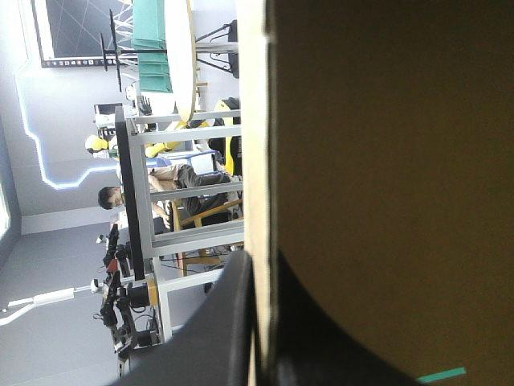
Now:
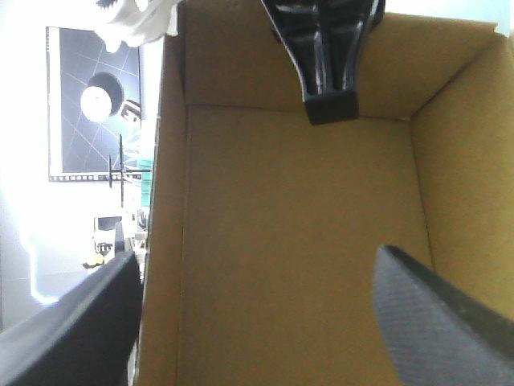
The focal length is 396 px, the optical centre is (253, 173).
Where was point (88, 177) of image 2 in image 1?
[83, 61]
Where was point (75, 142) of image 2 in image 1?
[64, 22]
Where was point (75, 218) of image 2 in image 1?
[74, 105]
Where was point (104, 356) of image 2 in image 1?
on the gripper
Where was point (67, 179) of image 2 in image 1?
[60, 64]
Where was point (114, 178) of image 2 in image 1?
[110, 63]
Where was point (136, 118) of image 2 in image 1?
out of view
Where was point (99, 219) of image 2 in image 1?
[99, 106]
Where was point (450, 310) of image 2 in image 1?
on the gripper
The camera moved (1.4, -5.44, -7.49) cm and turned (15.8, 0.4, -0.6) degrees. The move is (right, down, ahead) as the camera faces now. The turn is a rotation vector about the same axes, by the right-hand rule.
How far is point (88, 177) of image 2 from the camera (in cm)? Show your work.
In image 1: (83, 61)
Lens distortion: small
Without the rotation = (83, 61) rotated by (-15.8, -0.4, 0.6) degrees = (87, 171)
Shift in y = 171 − 177 = -6 px, too small to triangulate
Depth by eye ≈ 502.2 cm
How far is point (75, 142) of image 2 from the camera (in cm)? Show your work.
In image 1: (64, 22)
Lens distortion: small
Without the rotation = (64, 22) rotated by (-15.8, -0.4, 0.6) degrees = (74, 136)
Shift in y = 136 − 142 = -6 px, too small to triangulate
Depth by eye ≈ 497.6 cm
